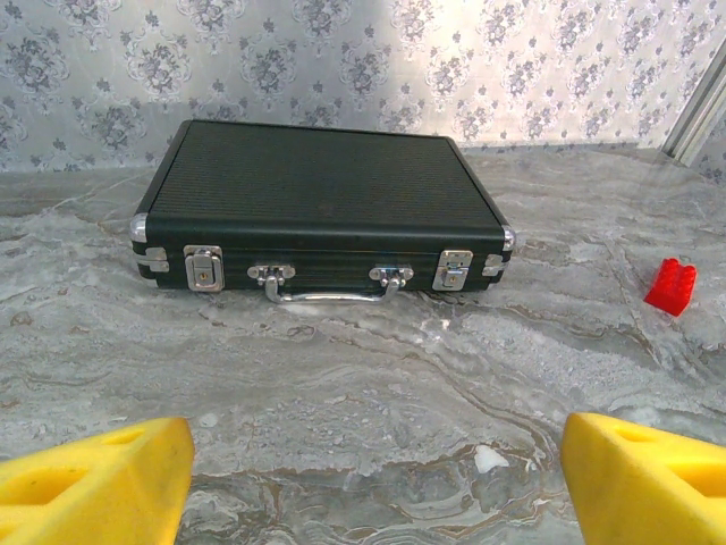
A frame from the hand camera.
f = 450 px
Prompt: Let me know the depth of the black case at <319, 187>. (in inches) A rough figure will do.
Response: 15 inches.

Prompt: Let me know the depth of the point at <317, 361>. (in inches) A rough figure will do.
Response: 13 inches.

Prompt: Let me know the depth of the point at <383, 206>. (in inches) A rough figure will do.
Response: 15 inches.

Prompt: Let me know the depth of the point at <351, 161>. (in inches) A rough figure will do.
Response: 17 inches.

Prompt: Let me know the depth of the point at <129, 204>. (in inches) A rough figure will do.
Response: 17 inches.

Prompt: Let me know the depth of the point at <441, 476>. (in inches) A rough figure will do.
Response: 11 inches.

